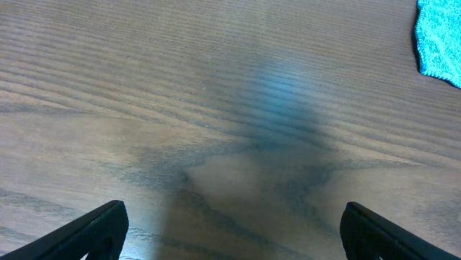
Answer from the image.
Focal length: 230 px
I need to center on the blue cloth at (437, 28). Shift left or right? Answer in JSON. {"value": "right"}
Per the end effector's camera, does it need to go up or down to point at the blue cloth? Answer in JSON. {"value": "up"}
How far does the arm still need to advance before the fingertips are even with the blue cloth in m? Answer in JSON. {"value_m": 0.178}
